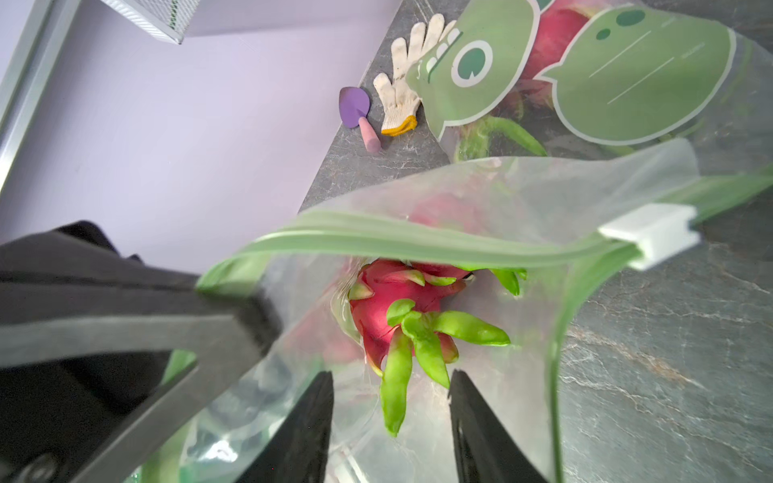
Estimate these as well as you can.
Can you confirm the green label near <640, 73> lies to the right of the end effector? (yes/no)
Yes.

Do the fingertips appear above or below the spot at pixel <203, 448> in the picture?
In the picture, the fingertips are above the spot at pixel <203, 448>.

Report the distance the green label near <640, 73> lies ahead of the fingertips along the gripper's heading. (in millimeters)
That'd be 172 mm.

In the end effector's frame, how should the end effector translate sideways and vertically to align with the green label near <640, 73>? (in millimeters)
Shift 188 mm to the right and 99 mm up.

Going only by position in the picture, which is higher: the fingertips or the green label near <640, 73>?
The green label near <640, 73> is higher in the picture.

